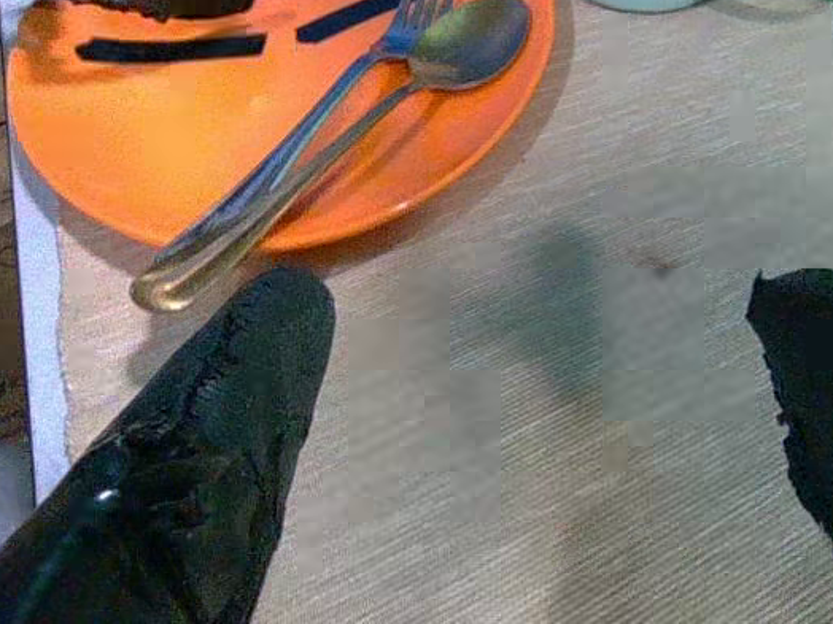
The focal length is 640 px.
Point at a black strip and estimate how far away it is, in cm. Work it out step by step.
Location: (104, 51)
Edge pixels: (77, 52), (262, 46)
Size in pixels = sqrt((262 - 77)**2 + (52 - 46)**2) = 185 px
True size ~ 7.8 cm
Distance = focal length * true size / size in pixels = 640 * 7.8 / 185 = 27.0 cm
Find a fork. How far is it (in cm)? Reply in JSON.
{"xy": [410, 21], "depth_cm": 28.0}
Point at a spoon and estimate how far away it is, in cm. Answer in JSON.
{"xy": [471, 45], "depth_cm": 24.6}
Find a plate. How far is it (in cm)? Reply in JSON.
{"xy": [142, 143], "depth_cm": 24.2}
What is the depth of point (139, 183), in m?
0.23
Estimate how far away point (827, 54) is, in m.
0.27
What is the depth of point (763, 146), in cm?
23.5
